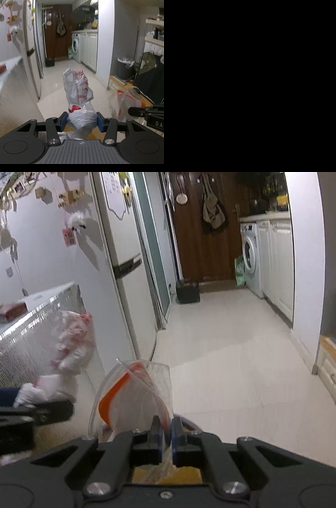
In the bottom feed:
**Pick the farther one: the surface at column 257, row 334 or the surface at column 300, row 259.**
surface at column 257, row 334

**Pick the farther one: the surface at column 135, row 218 or the surface at column 152, row 333.**
surface at column 152, row 333

**Pick the farther one: the surface at column 270, row 234 or the surface at column 256, row 275.**
surface at column 256, row 275

**camera to the surface at column 170, row 198 distance pls
(in feet)**
8.2

**dist the surface at column 256, row 275 to the surface at column 300, row 259? (in feet)**
3.9

**how far apart the surface at column 152, row 333 and the surface at column 135, row 218
(in feet)**
2.8

